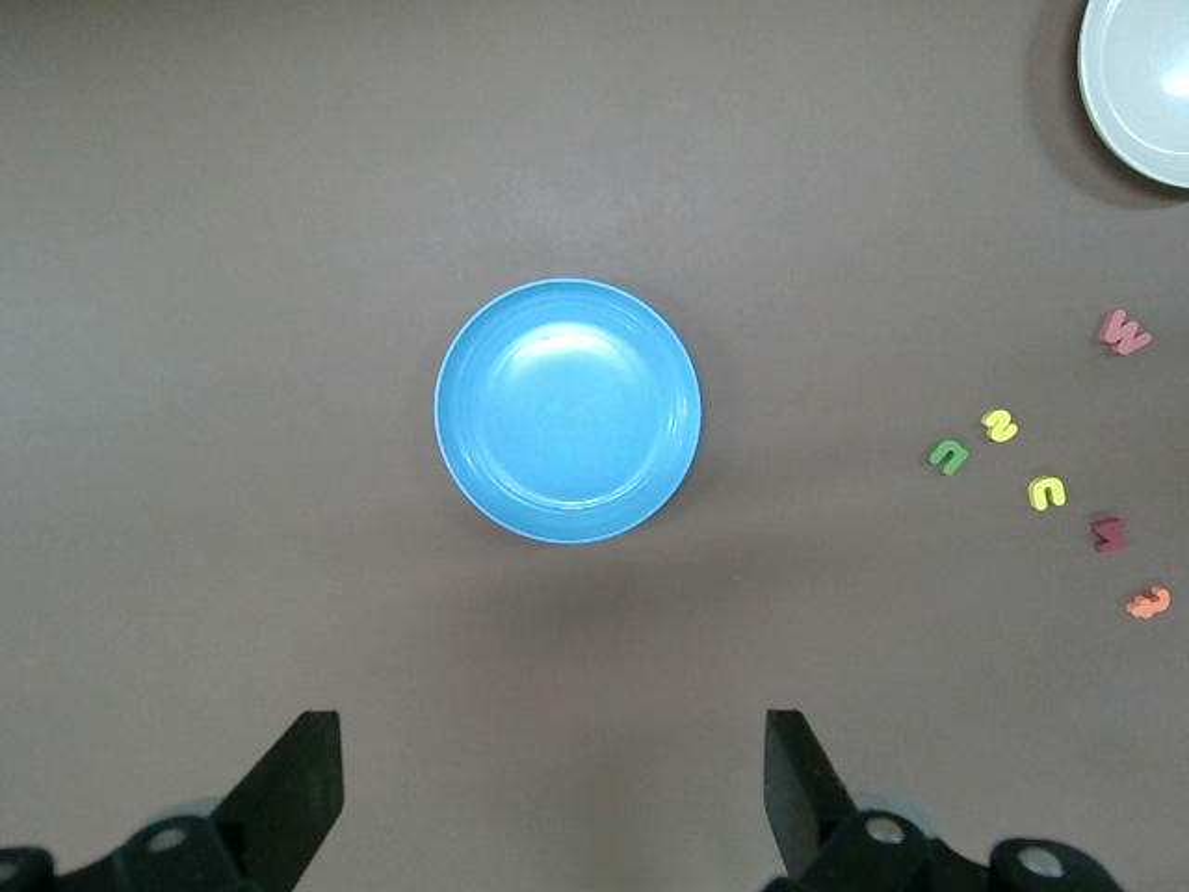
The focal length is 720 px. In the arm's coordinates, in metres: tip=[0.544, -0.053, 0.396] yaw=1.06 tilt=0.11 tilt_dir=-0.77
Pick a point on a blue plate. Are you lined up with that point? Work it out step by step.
Blue plate: at (567, 407)
Where the gripper would land: (601, 435)
Error right in the image ≈ -0.025 m
Error up in the image ≈ 0.022 m
Image right, in the arm's axes = (cos(yaw), sin(yaw)) = (cos(1.06), sin(1.06)) = (0.489, 0.872)
Image up, in the arm's axes = (-sin(yaw), cos(yaw)) = (-0.872, 0.489)
Move = error right × image right + error up × image up = -0.025 × (0.489, 0.872) + 0.022 × (-0.872, 0.489) = (-0.031, -0.011) m
New position = tip + move = (0.544, -0.053) + (-0.031, -0.011) = (0.513, -0.064) m
Length of the move = √((-0.031)² + (-0.011)²) = 0.033 m
Lined up (within 0.02 m)? 0.033 ≥ 0.02, so no
